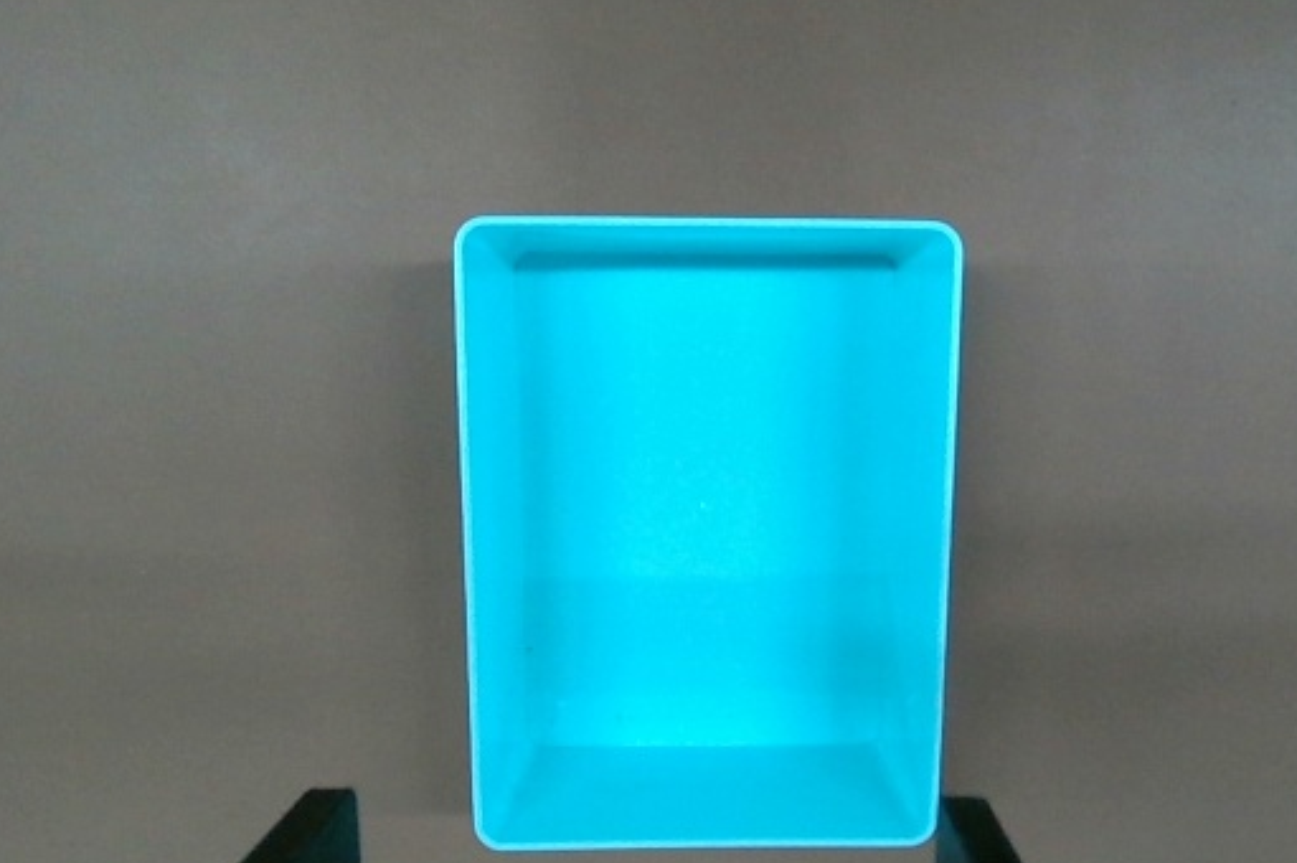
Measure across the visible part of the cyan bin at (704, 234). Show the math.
Physical size ≈ 23.7 cm
Opposite edges: (463, 534), (953, 534)
Apparent size = 953 - 463 = 490 px
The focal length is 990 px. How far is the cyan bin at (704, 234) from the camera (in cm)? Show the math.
Depth = focal length * physical size / apparent size = 990 * 23.7 / 490 = 47.9 cm
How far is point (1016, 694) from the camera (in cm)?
60.4
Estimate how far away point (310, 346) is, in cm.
56.3
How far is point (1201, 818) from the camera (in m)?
0.620
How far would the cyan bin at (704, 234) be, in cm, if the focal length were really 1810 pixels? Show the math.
Depth = focal length * physical size / apparent size = 1810 * 23.7 / 490 = 87.5 cm
